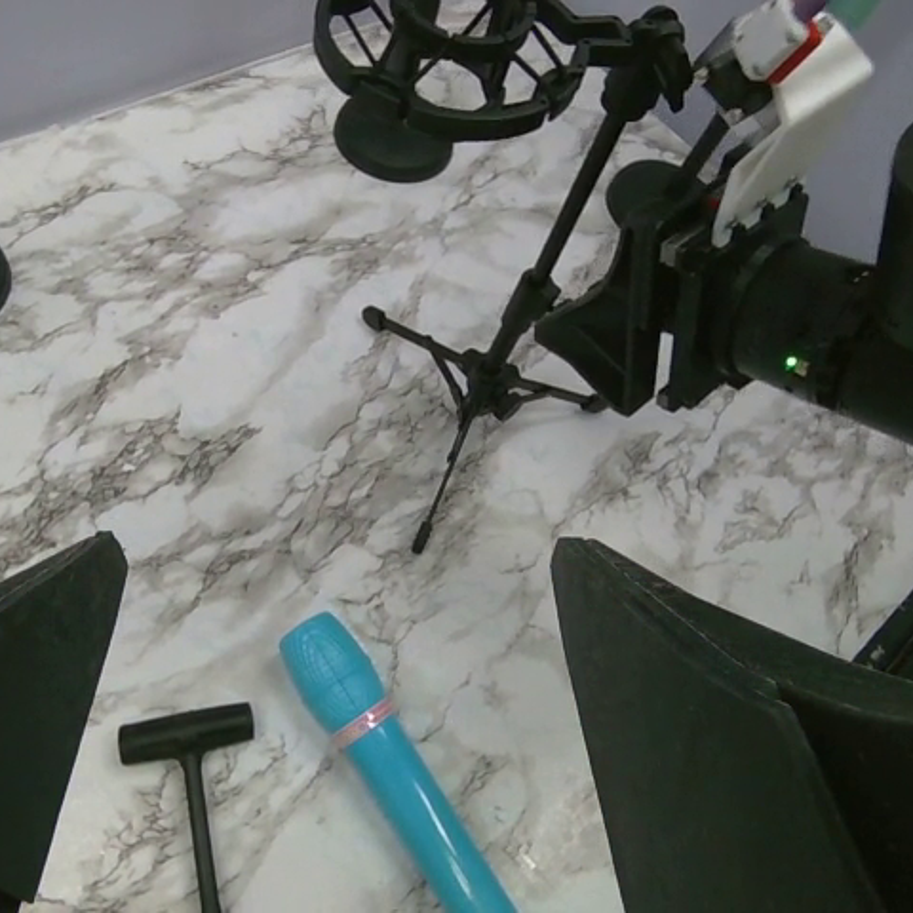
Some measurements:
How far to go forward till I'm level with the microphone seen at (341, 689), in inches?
3.4 in

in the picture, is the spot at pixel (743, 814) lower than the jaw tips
yes

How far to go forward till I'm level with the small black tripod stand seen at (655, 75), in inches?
8.7 in

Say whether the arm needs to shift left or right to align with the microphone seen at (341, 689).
left

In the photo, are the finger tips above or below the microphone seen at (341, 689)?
above

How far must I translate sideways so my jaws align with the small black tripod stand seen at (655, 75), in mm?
right 117 mm

